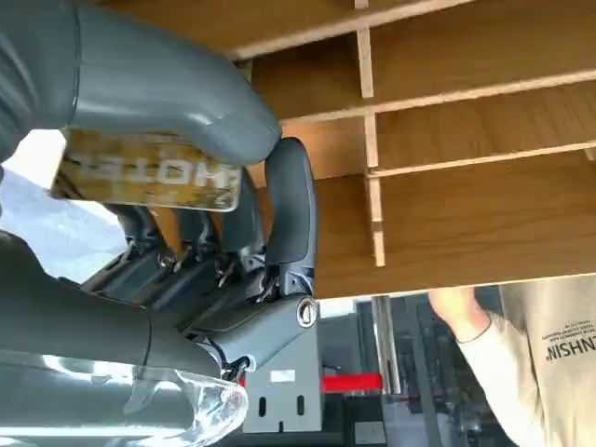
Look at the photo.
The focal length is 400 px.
**Question:** The surface at <539, 116> and the surface at <523, 54>: which of them is farther from the lens? Tell me briefly.
**Answer:** The surface at <539, 116> lies farther out.

**Question:** Calculate the distance from the surface at <523, 54> to the surface at <378, 242>. Tell me briefly.
**Answer:** I'd say 3.4 in.

**Question:** At what distance from the camera does the surface at <330, 282> appear? Tell me briefly.
**Answer:** Roughly 7.5 in.

**Question:** How far do you reckon the surface at <286, 155> is from the surface at <330, 282>? Tell me briefly.
**Answer:** It's about 3.0 in.

**Question:** Compare the depth of the surface at <286, 155> and the surface at <50, 381>. Which is farther? Tell me briefly.
**Answer:** My answer is the surface at <286, 155>.

**Question:** Which one's further back, the surface at <581, 36> or the surface at <378, 242>? Tell me briefly.
**Answer:** The surface at <378, 242> sits farther back.

**Question:** How far is the surface at <581, 36> located from the surface at <539, 116>? Tell me briefly.
**Answer:** The distance is about 1.3 in.

